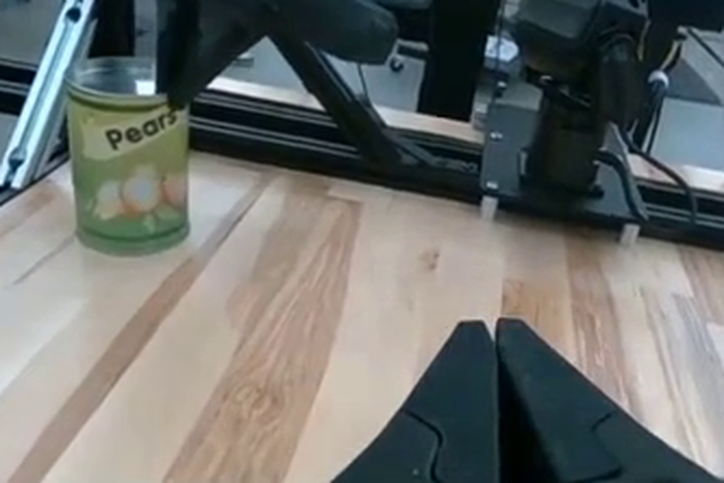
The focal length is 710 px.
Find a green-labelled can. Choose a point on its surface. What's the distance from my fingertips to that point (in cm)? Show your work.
Where the fingertips would meet: at (477, 352), depth ≈ 10.9 cm
Green-labelled can: at (129, 133), depth ≈ 39.0 cm
Forward = object depth − fingertip depth = 39.0 − 10.9 = 28.1 cm
Right of the fingertips ≈ -16.6 cm
Down from the fingertips ≈ -7.3 cm
Total distance = √(forward² + right² + down²) = √(28.1² + (-16.6)² + (-7.3)²) = 33.4 cm
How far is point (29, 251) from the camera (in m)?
0.41
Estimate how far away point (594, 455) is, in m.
0.07
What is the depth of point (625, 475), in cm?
6.1
